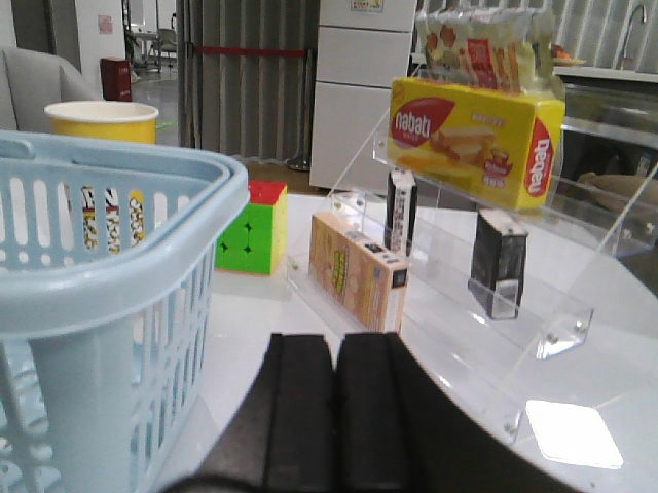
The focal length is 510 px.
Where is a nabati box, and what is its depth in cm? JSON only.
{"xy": [478, 140], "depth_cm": 46.9}
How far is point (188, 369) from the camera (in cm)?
35.3
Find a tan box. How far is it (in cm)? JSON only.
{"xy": [358, 269], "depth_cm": 50.3}
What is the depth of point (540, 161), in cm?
43.5
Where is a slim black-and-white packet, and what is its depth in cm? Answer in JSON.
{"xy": [400, 211], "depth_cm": 49.6}
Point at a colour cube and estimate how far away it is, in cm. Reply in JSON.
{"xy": [252, 228], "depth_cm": 59.6}
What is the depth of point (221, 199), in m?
0.293
